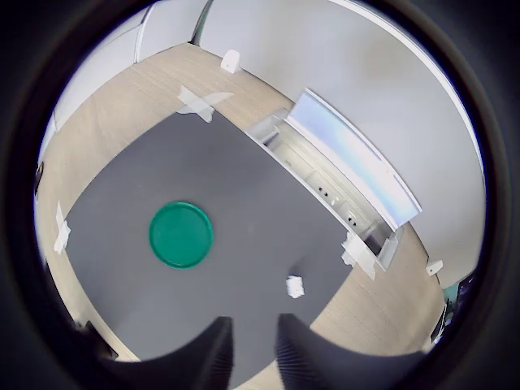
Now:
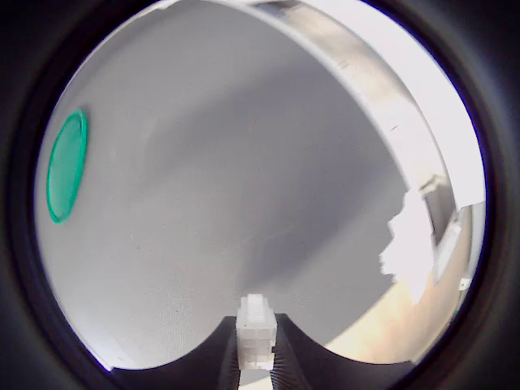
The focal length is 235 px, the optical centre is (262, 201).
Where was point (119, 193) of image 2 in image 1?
[244, 249]
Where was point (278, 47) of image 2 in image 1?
[292, 184]
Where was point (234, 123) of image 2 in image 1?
[284, 221]
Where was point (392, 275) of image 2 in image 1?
[350, 265]
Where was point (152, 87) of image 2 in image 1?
[247, 204]
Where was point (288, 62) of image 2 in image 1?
[297, 192]
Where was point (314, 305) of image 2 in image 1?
[321, 278]
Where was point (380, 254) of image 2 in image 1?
[341, 257]
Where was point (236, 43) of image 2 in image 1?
[276, 183]
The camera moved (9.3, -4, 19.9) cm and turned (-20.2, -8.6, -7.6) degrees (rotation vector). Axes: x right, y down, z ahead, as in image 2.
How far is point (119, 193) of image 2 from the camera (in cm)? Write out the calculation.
Same point in image 1: (244, 249)
Lens distortion: too large to triangulate
Estimated depth: about 9.3 cm
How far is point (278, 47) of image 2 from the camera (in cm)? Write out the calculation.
Same point in image 1: (292, 184)
Lens distortion: too large to triangulate
Estimated depth: about 10.0 cm
